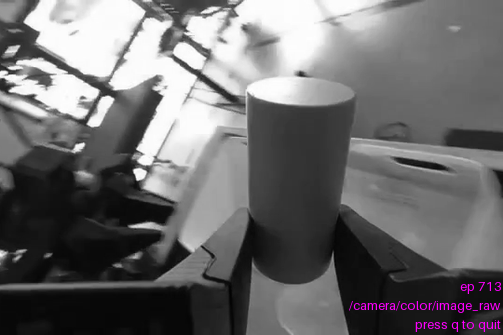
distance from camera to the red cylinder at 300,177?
The red cylinder at 300,177 is at a depth of 0.080 meters.
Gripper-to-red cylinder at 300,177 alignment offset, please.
To line the gripper up with the red cylinder at 300,177, it should move 0.000 meters to the right and 0.026 meters up.
